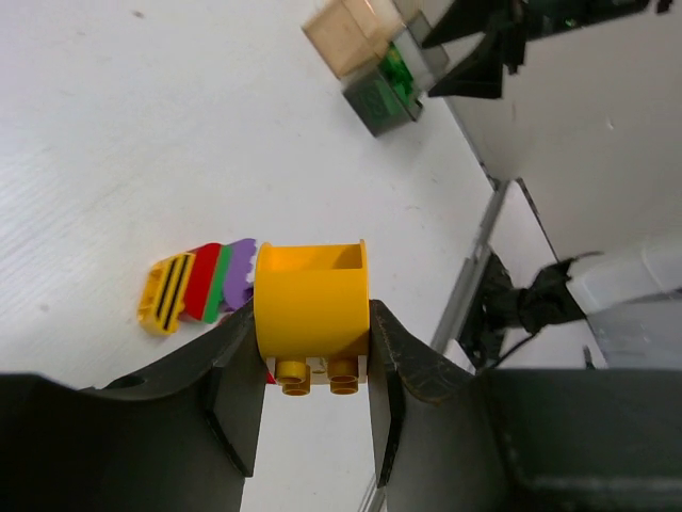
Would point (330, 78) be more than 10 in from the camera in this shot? yes
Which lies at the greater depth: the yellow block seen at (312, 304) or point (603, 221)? point (603, 221)
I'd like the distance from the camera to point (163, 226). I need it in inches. 13
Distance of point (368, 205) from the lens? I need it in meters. 0.51
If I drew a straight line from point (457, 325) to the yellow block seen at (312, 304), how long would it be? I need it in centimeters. 51
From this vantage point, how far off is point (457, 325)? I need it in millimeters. 590
